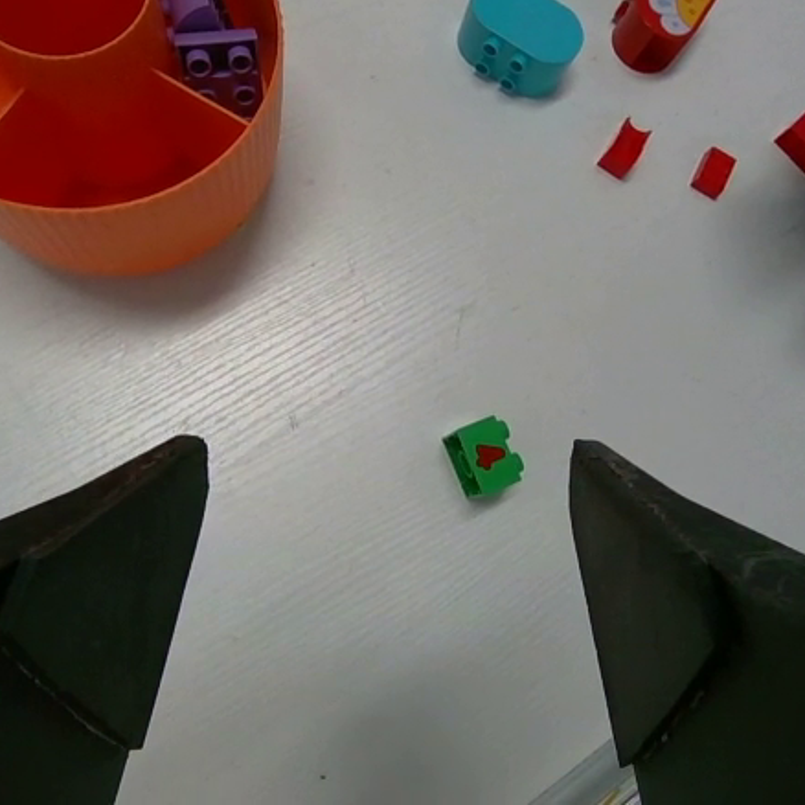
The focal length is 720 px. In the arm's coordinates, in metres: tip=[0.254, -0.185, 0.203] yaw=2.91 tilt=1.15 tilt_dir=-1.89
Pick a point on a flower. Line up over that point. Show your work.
Flower: at (669, 10)
Going straight down, the gripper lands at: (320, 513)
Error right in the picture ≈ 0.176 m
Error up in the picture ≈ 0.266 m
Picture right, in the arm's axes = (cos(yaw), sin(yaw)) = (cos(2.91), sin(2.91)) = (-0.973, 0.230)
Picture up, in the arm's axes = (-sin(yaw), cos(yaw)) = (-0.230, -0.973)
Move = error right × picture right + error up × picture up = 0.176 × (-0.973, 0.230) + 0.266 × (-0.230, -0.973) = (-0.232, -0.218) m
New position = tip + move = (0.254, -0.185) + (-0.232, -0.218) = (0.022, -0.403) m
Length of the move = √((-0.232)² + (-0.218)²) = 0.318 m
Already lined up (within 0.02 m)? 0.318 ≥ 0.02, so no
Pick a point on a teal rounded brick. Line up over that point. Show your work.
Teal rounded brick: at (522, 34)
Going straight down, the gripper lands at: (320, 513)
Error right in the picture ≈ 0.091 m
Error up in the picture ≈ 0.239 m
Picture right, in the arm's axes = (cos(yaw), sin(yaw)) = (cos(2.91), sin(2.91)) = (-0.973, 0.230)
Picture up, in the arm's axes = (-sin(yaw), cos(yaw)) = (-0.230, -0.973)
Move = error right × picture right + error up × picture up = 0.091 × (-0.973, 0.230) + 0.239 × (-0.230, -0.973) = (-0.144, -0.212) m
New position = tip + move = (0.254, -0.185) + (-0.144, -0.212) = (0.110, -0.397) m
Length of the move = √((-0.144)² + (-0.212)²) = 0.256 m
Already lined up (within 0.02 m)? 0.256 ≥ 0.02, so no
